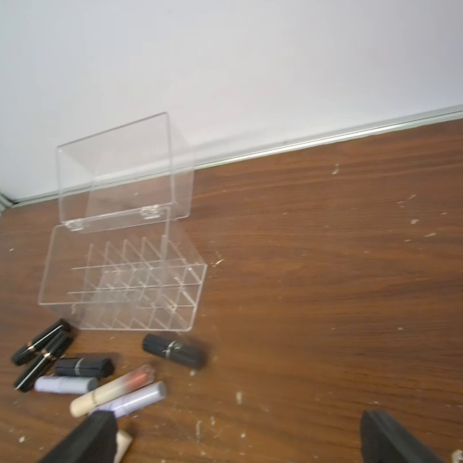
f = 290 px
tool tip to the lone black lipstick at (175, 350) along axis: 17.5 cm.
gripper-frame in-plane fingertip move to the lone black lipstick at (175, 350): Left by 5.5 cm and down by 13.4 cm.
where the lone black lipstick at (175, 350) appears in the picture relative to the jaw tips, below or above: Above.
